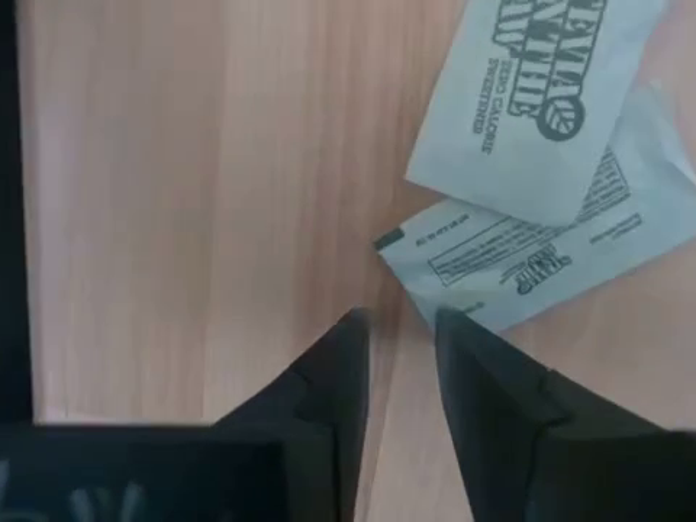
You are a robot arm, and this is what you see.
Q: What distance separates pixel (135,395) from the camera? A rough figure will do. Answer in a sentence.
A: From the look of it, pixel (135,395) is 121 mm from the camera.
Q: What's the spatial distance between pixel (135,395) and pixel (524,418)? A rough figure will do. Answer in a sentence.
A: distance from pixel (135,395) to pixel (524,418) is roughly 96 mm
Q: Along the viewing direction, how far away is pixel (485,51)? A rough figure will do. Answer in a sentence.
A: The image puts pixel (485,51) at a depth of 93 mm.
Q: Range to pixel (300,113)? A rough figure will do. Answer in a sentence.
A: The camera is separated from pixel (300,113) by 100 mm.
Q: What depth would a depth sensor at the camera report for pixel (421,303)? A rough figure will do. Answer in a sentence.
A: The distance from the camera to pixel (421,303) is 107 mm.
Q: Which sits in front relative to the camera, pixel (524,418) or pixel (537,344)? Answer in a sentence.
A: In the depth comparison of pixel (524,418) and pixel (537,344), the closer one is pixel (524,418).
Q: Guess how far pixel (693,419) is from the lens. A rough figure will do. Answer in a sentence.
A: Pixel (693,419) has a depth from the camera of 107 mm.
